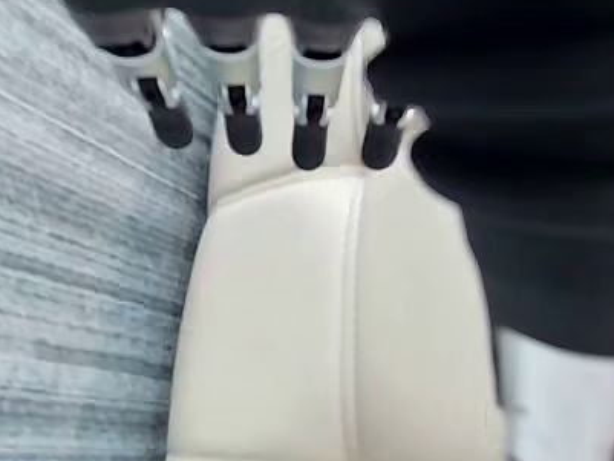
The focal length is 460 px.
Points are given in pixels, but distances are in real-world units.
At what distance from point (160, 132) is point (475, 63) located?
13.1cm

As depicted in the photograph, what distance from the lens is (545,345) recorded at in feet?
0.21

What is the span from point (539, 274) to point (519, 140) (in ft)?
0.06

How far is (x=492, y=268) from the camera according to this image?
0.212 feet

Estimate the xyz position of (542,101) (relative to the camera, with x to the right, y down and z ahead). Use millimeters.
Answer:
(24, -13, 48)

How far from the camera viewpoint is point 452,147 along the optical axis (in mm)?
60

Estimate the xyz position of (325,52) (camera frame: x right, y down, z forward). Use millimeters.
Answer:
(5, -46, 120)

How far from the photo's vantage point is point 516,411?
7.5 centimetres

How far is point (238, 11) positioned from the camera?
2.92 inches

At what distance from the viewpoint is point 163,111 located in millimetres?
145

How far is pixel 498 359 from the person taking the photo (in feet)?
0.25

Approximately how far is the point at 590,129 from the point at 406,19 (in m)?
0.02

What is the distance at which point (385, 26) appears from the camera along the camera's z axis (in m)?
0.06
